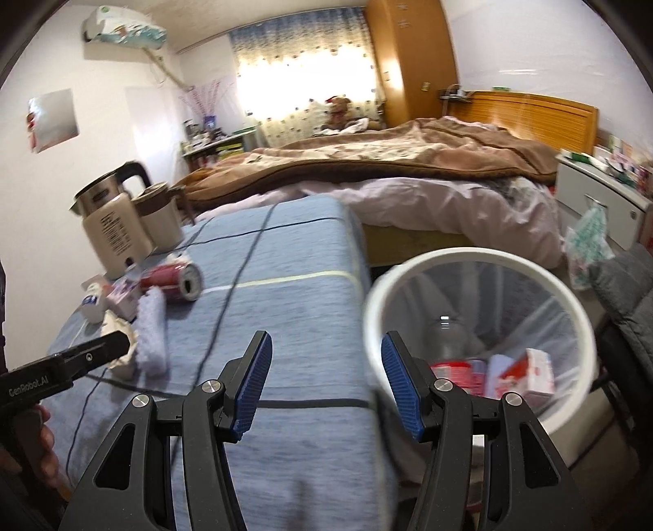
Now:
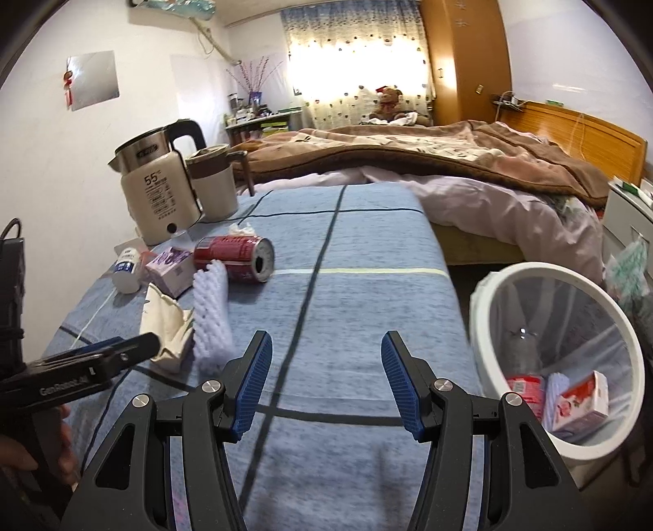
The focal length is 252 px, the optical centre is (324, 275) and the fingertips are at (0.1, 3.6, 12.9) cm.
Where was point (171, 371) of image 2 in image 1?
[125, 378]
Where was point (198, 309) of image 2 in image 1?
[139, 326]
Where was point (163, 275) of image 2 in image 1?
[118, 303]
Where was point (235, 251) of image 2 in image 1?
[168, 277]
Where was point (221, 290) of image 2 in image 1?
[157, 310]
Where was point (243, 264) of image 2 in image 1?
[174, 287]
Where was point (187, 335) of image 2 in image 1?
[134, 348]
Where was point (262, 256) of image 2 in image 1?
[190, 279]
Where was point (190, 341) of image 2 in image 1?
[135, 353]
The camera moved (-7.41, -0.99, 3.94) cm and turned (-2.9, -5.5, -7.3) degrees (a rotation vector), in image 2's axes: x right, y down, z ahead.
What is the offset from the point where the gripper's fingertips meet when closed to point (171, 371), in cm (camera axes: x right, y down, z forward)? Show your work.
Match in image 1: (125, 378)
Lens distortion: too large to triangulate
Estimated depth: about 18.0 cm
Right of the camera: about -13.5 cm
Down from the camera: about 8.5 cm
Offset = (right, down, depth) - fingertips = (-13.5, 8.5, 18.0) - (0.1, 3.6, 12.9) = (-13.6, 4.9, 5.1) cm
Between the fingers? no
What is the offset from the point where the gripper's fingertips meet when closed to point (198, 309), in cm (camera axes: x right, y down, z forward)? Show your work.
Match in image 1: (139, 326)
Lens distortion: too large to triangulate
Estimated depth: about 19.4 cm
Right of the camera: about -10.7 cm
Down from the camera: about 2.9 cm
Offset = (right, down, depth) - fingertips = (-10.7, 2.9, 19.4) - (0.1, 3.6, 12.9) = (-10.8, -0.7, 6.5) cm
Between the fingers? no
